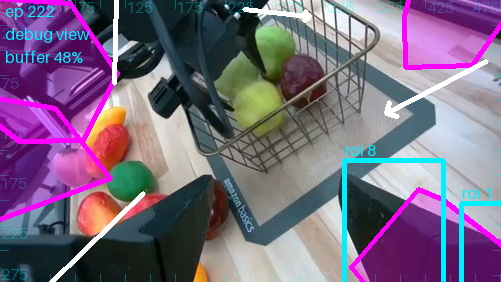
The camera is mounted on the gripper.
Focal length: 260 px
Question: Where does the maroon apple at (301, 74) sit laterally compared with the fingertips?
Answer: 2.1 inches to the right

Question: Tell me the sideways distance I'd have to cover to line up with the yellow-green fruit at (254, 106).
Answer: 0.5 inches to the left

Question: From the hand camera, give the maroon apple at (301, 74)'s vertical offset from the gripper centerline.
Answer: 0.9 inches up

